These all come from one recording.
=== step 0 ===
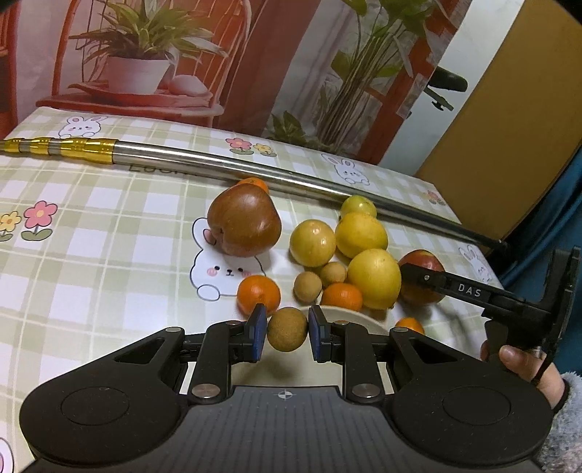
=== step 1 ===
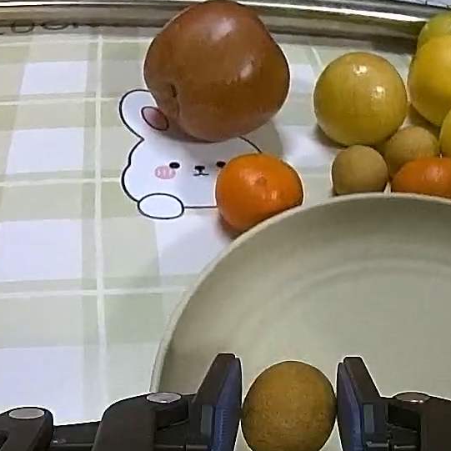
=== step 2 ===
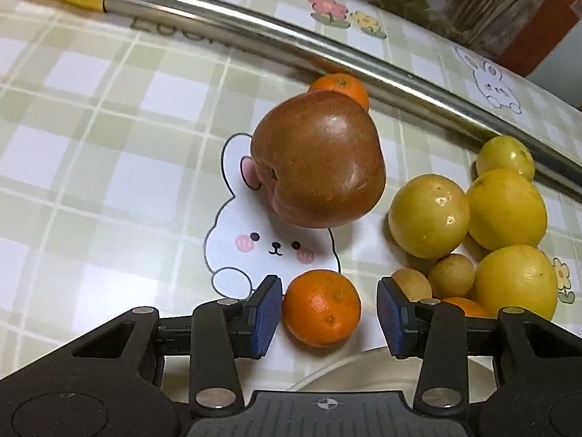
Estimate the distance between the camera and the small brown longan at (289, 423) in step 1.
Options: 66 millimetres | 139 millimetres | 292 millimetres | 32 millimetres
139 millimetres
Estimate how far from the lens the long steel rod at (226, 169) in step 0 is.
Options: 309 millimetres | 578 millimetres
309 millimetres
